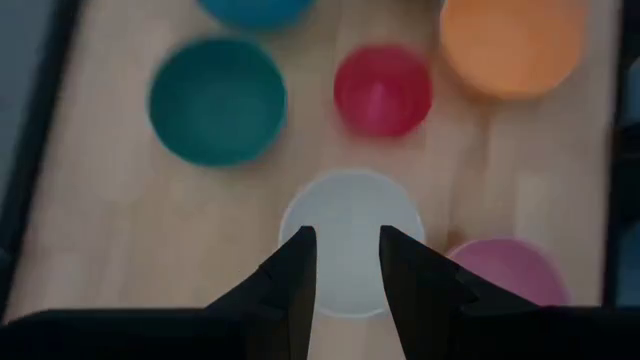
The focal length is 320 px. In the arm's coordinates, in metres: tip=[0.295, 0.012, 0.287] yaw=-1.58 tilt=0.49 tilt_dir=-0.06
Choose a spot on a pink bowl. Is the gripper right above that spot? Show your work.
Pink bowl: at (505, 260)
Going straight down, the gripper lands at: (325, 233)
Offset right in the picture ≈ 0.207 m
Offset up in the picture ≈ -0.033 m
Picture right, in the arm's axes = (cos(yaw), sin(yaw)) = (cos(-1.58), sin(-1.58)) = (-0.009, -1.000)
Picture up, in the arm's axes = (-sin(yaw), cos(yaw)) = (1.000, -0.009)
Move = offset right · picture right + offset up · picture up = 0.207 · (-0.009, -1.000) + (-0.033) · (1.000, -0.009) = (-0.035, -0.207) m
Goal = tip + move = (0.295, 0.012) + (-0.035, -0.207) = (0.260, -0.195) m
Distance to move = √((-0.035)² + (-0.207)²) = 0.210 m
Lined up (within 0.02 m)? 0.210 ≥ 0.02, so no
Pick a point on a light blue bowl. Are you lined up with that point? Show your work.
Light blue bowl: at (274, 16)
Going straight down, the gripper lands at: (325, 233)
Offset right in the picture ≈ -0.058 m
Offset up in the picture ≈ 0.240 m
Picture right, in the arm's axes = (cos(yaw), sin(yaw)) = (cos(-1.58), sin(-1.58)) = (-0.009, -1.000)
Picture up, in the arm's axes = (-sin(yaw), cos(yaw)) = (1.000, -0.009)
Move = offset right · picture right + offset up · picture up = -0.058 · (-0.009, -1.000) + 0.240 · (1.000, -0.009) = (0.241, 0.056) m
Goal = tip + move = (0.295, 0.012) + (0.241, 0.056) = (0.536, 0.068) m
Distance to move = √(0.241² + 0.056²) = 0.247 m
Lined up (within 0.02 m)? 0.247 ≥ 0.02, so no
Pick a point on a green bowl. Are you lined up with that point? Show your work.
Green bowl: at (218, 91)
Going straight down, the gripper lands at: (325, 233)
Offset right in the picture ≈ -0.134 m
Offset up in the picture ≈ 0.175 m
Picture right, in the arm's axes = (cos(yaw), sin(yaw)) = (cos(-1.58), sin(-1.58)) = (-0.009, -1.000)
Picture up, in the arm's axes = (-sin(yaw), cos(yaw)) = (1.000, -0.009)
Move = offset right · picture right + offset up · picture up = -0.134 · (-0.009, -1.000) + 0.175 · (1.000, -0.009) = (0.176, 0.132) m
Goal = tip + move = (0.295, 0.012) + (0.176, 0.132) = (0.471, 0.144) m
Distance to move = √(0.176² + 0.132²) = 0.220 m
Lined up (within 0.02 m)? 0.220 ≥ 0.02, so no
